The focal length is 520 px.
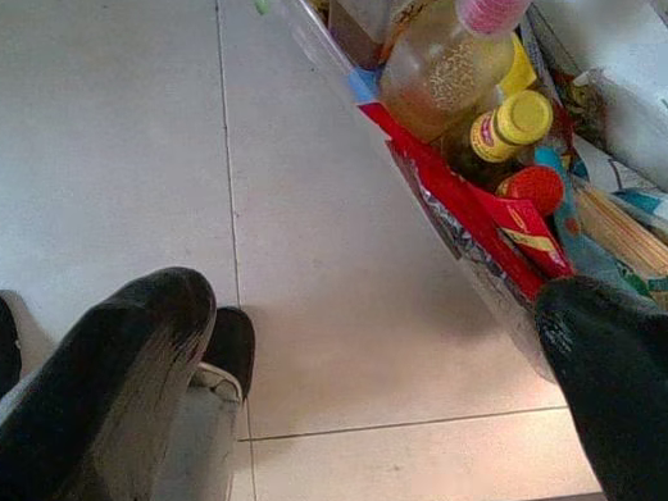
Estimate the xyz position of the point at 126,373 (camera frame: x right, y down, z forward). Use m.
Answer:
(-0.027, 0.016, 0.067)

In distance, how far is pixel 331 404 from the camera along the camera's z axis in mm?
646

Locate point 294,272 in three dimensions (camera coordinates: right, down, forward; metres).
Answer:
(-0.048, 0.027, 0.635)

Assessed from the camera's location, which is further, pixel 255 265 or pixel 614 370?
pixel 255 265

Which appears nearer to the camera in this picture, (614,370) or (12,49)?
(614,370)

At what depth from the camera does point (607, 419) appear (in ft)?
0.254

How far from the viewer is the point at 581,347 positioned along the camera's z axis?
0.084m

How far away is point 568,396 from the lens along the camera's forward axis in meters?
0.090

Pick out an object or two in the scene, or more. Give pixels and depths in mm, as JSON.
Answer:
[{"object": "yellow-capped bottle", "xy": [501, 133], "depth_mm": 310}]

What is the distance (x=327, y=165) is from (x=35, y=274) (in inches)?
14.49

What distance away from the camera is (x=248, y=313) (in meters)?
0.635

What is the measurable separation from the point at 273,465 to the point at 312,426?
0.068 meters

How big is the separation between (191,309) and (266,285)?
548mm

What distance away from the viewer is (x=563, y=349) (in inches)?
3.55

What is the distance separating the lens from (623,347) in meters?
0.074

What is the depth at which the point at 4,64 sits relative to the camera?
1.984ft
